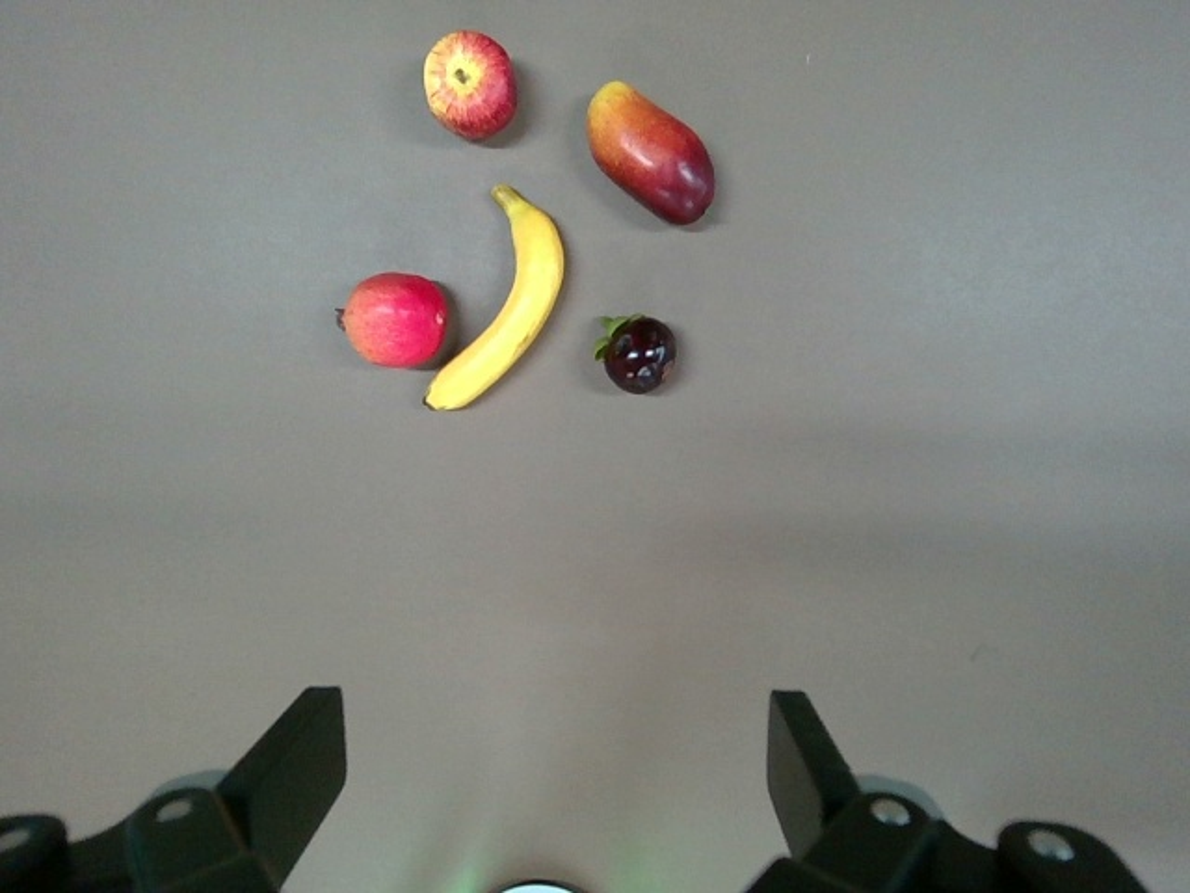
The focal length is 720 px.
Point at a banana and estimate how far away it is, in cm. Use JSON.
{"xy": [512, 307], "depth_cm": 57.6}
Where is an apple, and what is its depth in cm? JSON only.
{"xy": [467, 84], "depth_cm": 52.4}
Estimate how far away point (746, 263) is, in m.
0.595
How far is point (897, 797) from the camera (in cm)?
10.8
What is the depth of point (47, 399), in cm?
63.7
